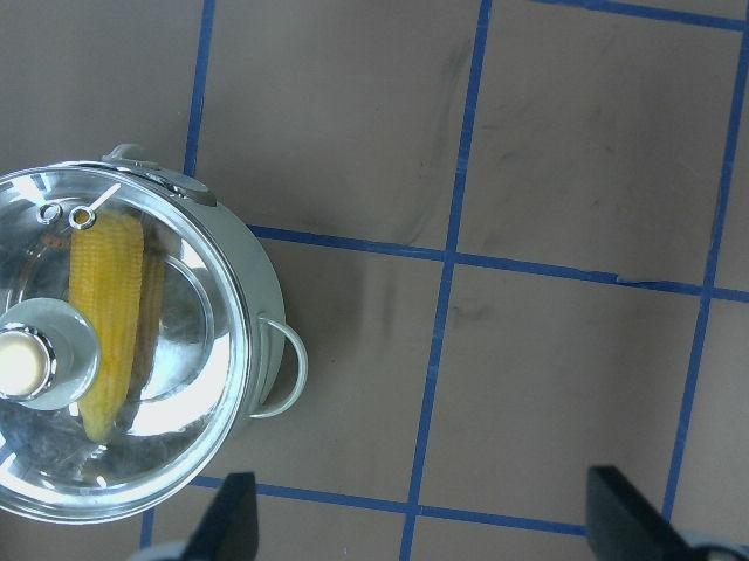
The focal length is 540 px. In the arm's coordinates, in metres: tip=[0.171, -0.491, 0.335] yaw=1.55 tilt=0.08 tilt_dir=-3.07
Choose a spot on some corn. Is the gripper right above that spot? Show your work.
Corn: at (105, 250)
Where the gripper would land: (395, 339)
Error right in the picture ≈ -0.211 m
Error up in the picture ≈ 0.082 m
Picture right, in the arm's axes = (cos(yaw), sin(yaw)) = (cos(1.55), sin(1.55)) = (0.021, 1.000)
Picture up, in the arm's axes = (-sin(yaw), cos(yaw)) = (-1.000, 0.021)
Move = error right · picture right + error up · picture up = -0.211 · (0.021, 1.000) + 0.082 · (-1.000, 0.021) = (-0.086, -0.209) m
Goal = tip + move = (0.171, -0.491) + (-0.086, -0.209) = (0.085, -0.700) m
Distance to move = √((-0.086)² + (-0.209)²) = 0.226 m
Lined up (within 0.02 m)? 0.226 ≥ 0.02, so no
